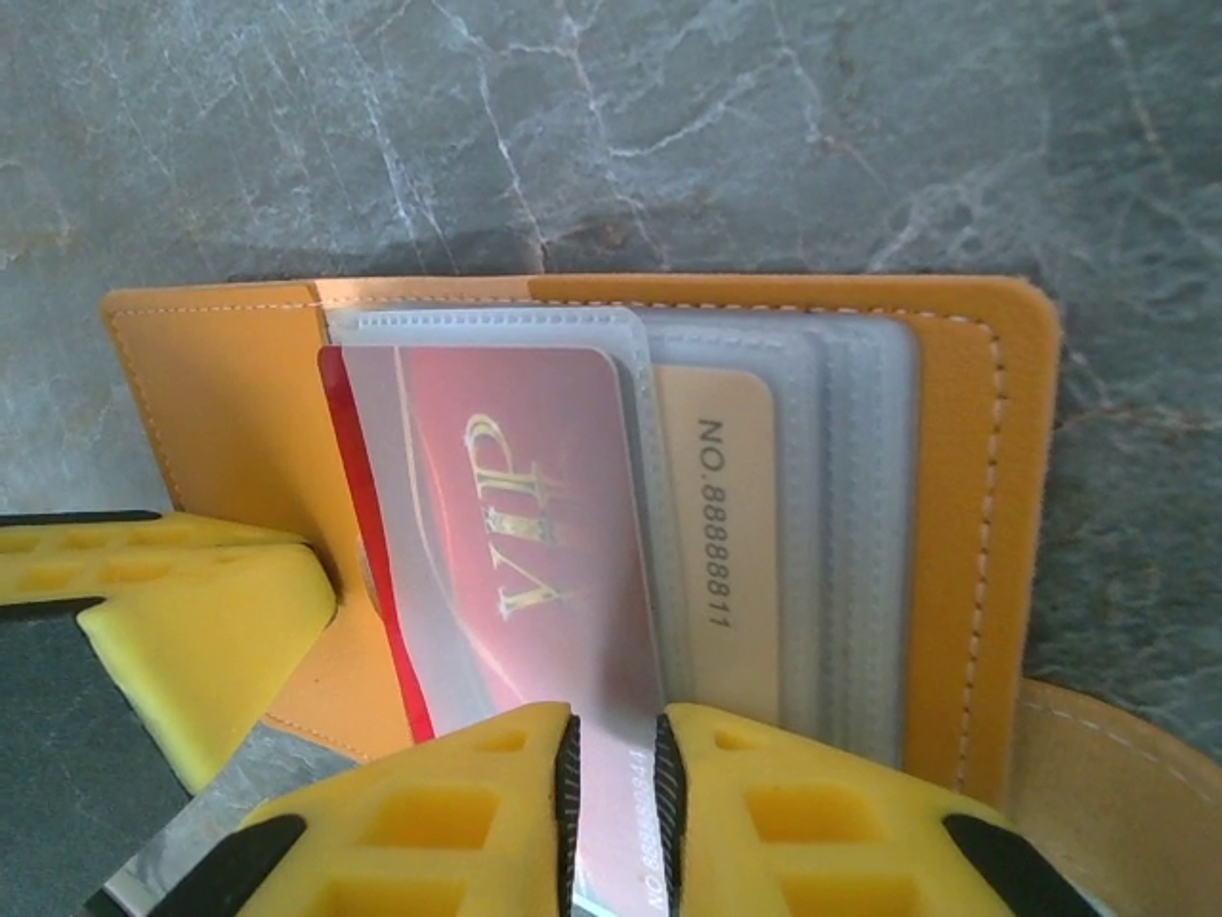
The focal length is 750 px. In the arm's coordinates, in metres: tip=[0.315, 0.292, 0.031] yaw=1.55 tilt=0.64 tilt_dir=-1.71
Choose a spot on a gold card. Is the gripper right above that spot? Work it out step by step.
Gold card: at (724, 554)
Spot straight below the gripper: (625, 729)
Error right in the picture ≈ 0.010 m
Error up in the picture ≈ 0.027 m
Picture right, in the arm's axes = (cos(yaw), sin(yaw)) = (cos(1.55), sin(1.55)) = (0.021, 1.000)
Picture up, in the arm's axes = (-sin(yaw), cos(yaw)) = (-1.000, 0.021)
Move = error right × picture right + error up × picture up = 0.010 × (0.021, 1.000) + 0.027 × (-1.000, 0.021) = (-0.027, 0.011) m
Goal = tip + move = (0.315, 0.292) + (-0.027, 0.011) = (0.288, 0.303) m
Distance to move = √((-0.027)² + 0.011²) = 0.029 m
Lined up (within 0.02 m)? 0.029 ≥ 0.02, so no
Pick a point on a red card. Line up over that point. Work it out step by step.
Red card: at (518, 497)
Spot straight below the gripper: (625, 729)
Error right in the picture ≈ -0.016 m
Error up in the picture ≈ 0.029 m
Picture right, in the arm's axes = (cos(yaw), sin(yaw)) = (cos(1.55), sin(1.55)) = (0.021, 1.000)
Picture up, in the arm's axes = (-sin(yaw), cos(yaw)) = (-1.000, 0.021)
Move = error right × picture right + error up × picture up = -0.016 × (0.021, 1.000) + 0.029 × (-1.000, 0.021) = (-0.029, -0.015) m
Goal = tip + move = (0.315, 0.292) + (-0.029, -0.015) = (0.286, 0.277) m
Distance to move = √((-0.029)² + (-0.015)²) = 0.033 m
Lined up before the move (within 0.02 m)? 0.033 ≥ 0.02, so no
